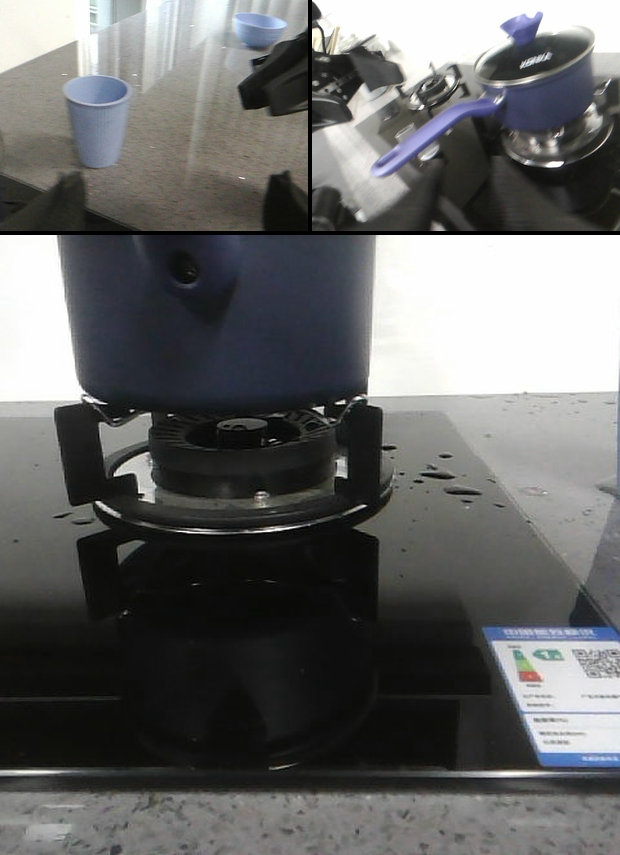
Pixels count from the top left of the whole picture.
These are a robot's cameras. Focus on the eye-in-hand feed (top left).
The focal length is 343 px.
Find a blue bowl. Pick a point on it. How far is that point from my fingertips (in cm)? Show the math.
Where the fingertips would meet: at (176, 197), depth ≈ 11.6 cm
Blue bowl: at (259, 28), depth ≈ 93.2 cm
Forward = object depth - fingertip depth = 93.2 - 11.6 = 81.6 cm
Right of the fingertips ≈ 22.1 cm
Down from the fingertips ≈ -22.3 cm
Straight-line distance = sqrt(forward^2 + right^2 + down^2) = sqrt(81.6^2 + 22.1^2 + (-22.3)^2) = 87.4 cm
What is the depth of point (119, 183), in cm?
44.9
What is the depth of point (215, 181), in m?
0.477
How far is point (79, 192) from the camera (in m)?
0.114
